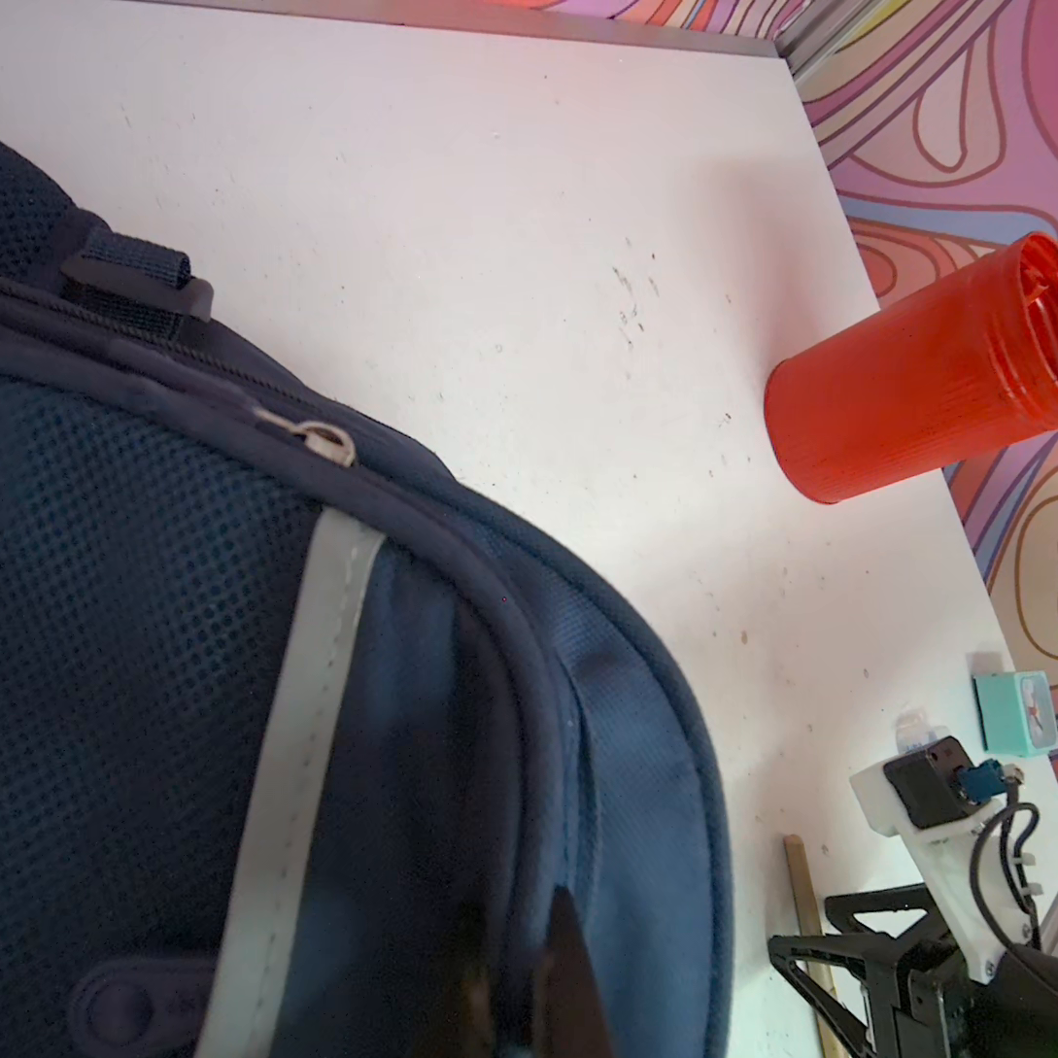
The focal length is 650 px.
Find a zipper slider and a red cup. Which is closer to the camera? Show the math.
Zipper slider: pixel (329, 439), depth ~ 10.8 cm
Red cup: pixel (976, 366), depth ~ 35.2 cm
Depths: 10.8 < 35.2
Closer to the camera: zipper slider
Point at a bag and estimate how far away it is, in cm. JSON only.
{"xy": [135, 791], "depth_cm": 9.6}
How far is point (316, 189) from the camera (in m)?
0.322
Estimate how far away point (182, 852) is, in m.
0.096
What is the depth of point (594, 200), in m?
0.421
